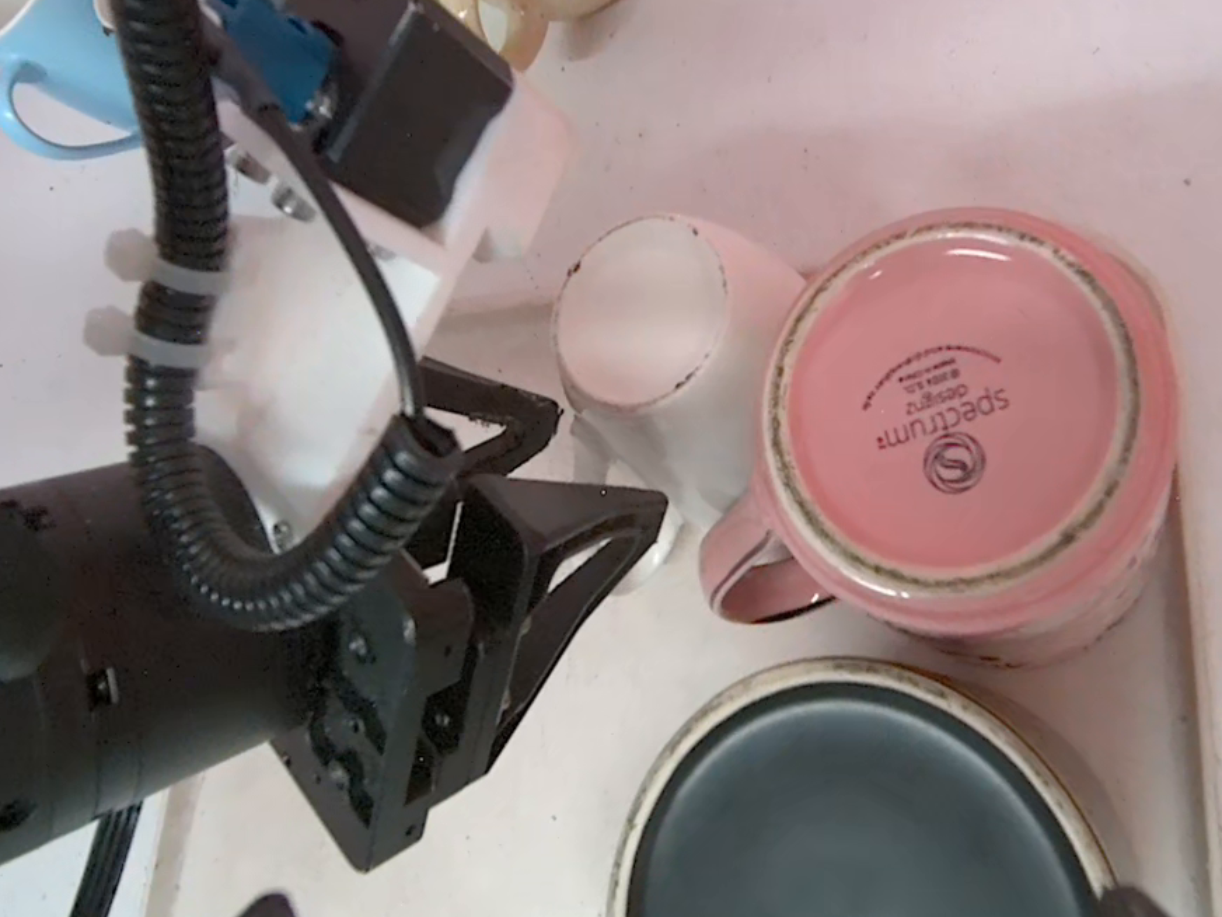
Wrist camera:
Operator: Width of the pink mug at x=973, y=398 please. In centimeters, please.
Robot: 8.1 centimeters.
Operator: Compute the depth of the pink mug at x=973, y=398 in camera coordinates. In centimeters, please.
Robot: 19.3 centimeters.
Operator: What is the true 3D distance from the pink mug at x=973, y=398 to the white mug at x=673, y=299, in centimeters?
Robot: 8.3 centimeters.
